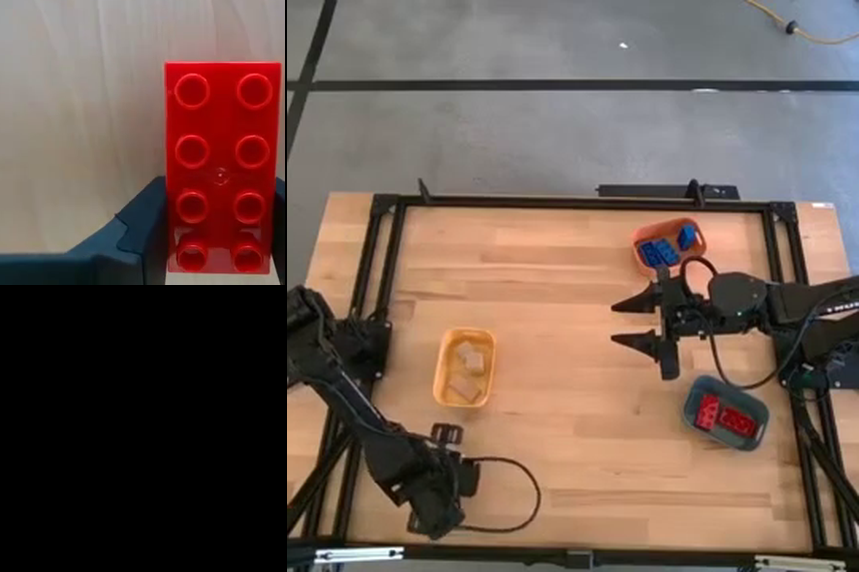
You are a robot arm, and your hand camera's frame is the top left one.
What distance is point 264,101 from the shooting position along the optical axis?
0.08 meters

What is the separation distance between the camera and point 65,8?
105 mm

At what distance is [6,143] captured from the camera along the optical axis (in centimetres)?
11.8

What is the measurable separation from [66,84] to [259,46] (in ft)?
0.22

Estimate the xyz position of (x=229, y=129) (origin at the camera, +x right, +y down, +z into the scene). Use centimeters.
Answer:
(2.3, -0.4, 8.2)

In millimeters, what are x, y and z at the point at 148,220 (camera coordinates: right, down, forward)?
(2, 18, 74)

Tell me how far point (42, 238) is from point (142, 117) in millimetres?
61

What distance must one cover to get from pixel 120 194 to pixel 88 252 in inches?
2.27

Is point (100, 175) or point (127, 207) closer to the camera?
point (127, 207)

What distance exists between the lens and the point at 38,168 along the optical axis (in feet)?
0.39

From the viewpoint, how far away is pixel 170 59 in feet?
0.34

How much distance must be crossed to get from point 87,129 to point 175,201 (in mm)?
43

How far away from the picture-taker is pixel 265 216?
8.6cm

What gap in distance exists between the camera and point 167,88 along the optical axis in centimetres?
8.4

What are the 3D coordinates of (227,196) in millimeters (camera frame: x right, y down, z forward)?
(24, 15, 86)

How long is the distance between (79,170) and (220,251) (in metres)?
0.06

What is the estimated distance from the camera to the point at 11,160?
119 millimetres

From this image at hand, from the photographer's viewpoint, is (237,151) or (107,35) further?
(107,35)

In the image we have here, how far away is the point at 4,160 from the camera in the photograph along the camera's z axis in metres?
0.12
